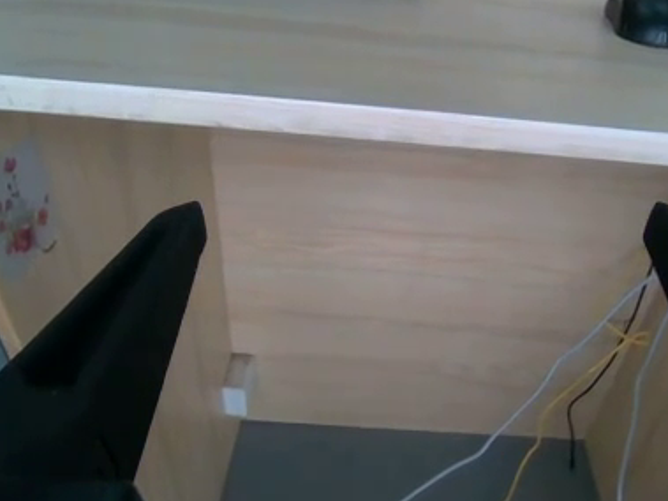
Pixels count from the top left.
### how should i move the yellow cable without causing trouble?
untangle it gently from the other cables first, and don't yank it in case it's plugged in.

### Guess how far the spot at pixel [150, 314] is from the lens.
~101 millimeters

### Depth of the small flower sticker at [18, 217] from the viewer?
~383 millimeters

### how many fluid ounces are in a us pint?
there are 16 us fluid ounces in a us pint.

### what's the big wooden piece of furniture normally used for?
working or studying at

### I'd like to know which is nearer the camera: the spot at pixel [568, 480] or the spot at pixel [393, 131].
The spot at pixel [393, 131]

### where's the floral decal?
it's on the wooden side panel at the left, under the desktop.

